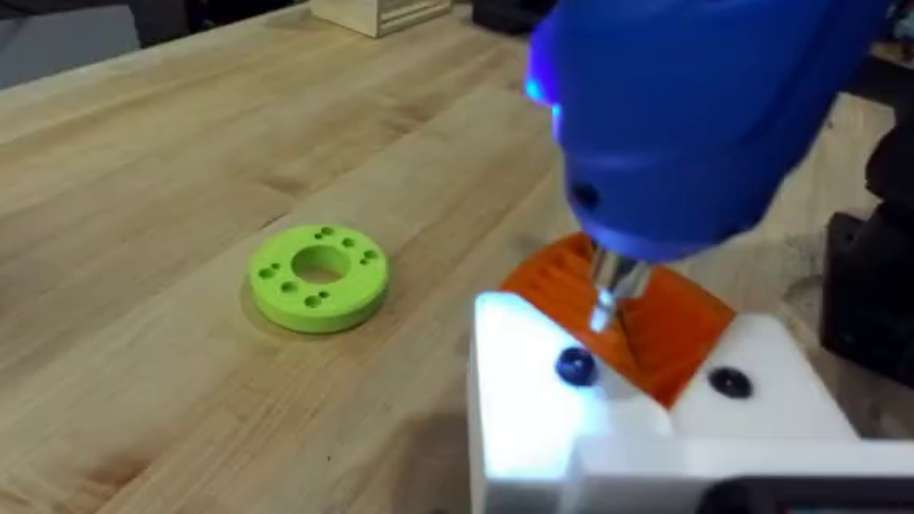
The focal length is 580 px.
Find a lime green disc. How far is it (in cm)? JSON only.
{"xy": [318, 265], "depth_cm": 39.9}
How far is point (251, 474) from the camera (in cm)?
28.6
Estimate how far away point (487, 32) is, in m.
0.83
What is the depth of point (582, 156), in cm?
10.0
